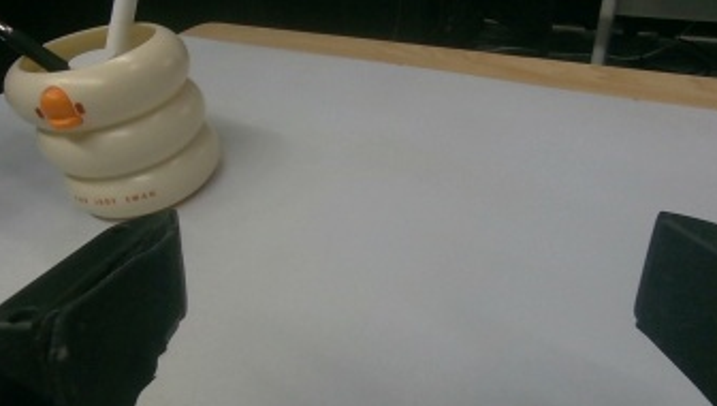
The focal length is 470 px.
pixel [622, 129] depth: 31.1 cm
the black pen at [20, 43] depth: 26.1 cm
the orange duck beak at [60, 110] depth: 24.0 cm
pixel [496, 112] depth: 34.9 cm
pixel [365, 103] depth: 38.6 cm
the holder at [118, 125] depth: 25.9 cm
